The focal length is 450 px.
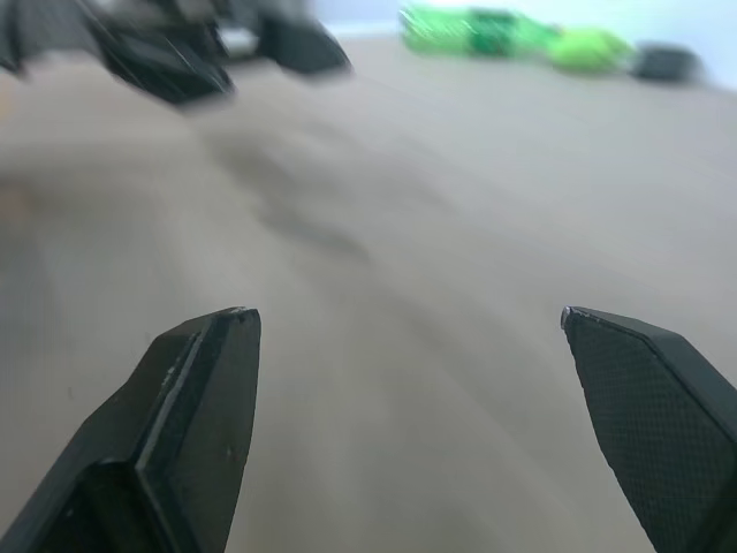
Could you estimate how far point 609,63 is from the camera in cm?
58.5

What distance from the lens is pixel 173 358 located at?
0.221 feet

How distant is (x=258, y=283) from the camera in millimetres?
214

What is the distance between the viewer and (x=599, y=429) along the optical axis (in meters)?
0.087

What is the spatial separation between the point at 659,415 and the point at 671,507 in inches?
0.52

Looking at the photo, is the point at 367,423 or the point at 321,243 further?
the point at 321,243

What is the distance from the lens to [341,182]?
0.314m

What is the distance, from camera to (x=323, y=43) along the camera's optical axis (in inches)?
9.43

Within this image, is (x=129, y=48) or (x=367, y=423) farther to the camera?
(x=129, y=48)

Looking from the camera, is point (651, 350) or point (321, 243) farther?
point (321, 243)

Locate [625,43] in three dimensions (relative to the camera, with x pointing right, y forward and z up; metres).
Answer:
(0.334, 0.585, 0.309)

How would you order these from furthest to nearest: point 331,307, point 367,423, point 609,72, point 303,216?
1. point 609,72
2. point 303,216
3. point 331,307
4. point 367,423

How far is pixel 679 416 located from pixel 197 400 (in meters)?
0.069

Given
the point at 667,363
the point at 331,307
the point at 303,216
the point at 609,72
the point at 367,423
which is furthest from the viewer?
the point at 609,72

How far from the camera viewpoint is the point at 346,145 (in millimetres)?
370

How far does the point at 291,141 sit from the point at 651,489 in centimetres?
35.4

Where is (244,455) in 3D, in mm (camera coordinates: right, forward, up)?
(-24, 84, -33)

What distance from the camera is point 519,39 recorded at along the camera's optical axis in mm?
639

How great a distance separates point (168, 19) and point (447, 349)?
0.701ft

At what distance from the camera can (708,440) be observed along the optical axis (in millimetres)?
60

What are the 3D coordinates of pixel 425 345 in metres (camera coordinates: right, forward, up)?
(0.022, 0.184, -0.027)

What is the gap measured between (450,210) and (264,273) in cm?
12.9
